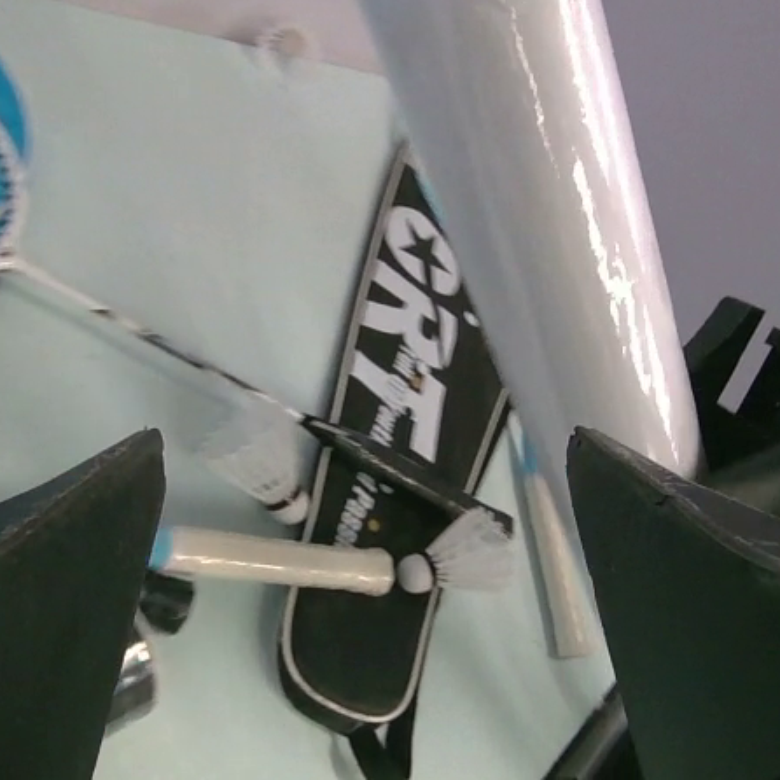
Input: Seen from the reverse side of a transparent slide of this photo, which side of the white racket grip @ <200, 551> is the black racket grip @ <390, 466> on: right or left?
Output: Left.
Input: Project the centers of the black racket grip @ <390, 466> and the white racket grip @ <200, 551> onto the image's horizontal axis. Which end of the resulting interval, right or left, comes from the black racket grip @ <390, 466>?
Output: Right.
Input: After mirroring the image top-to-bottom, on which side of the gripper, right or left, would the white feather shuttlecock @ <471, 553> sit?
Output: Right.
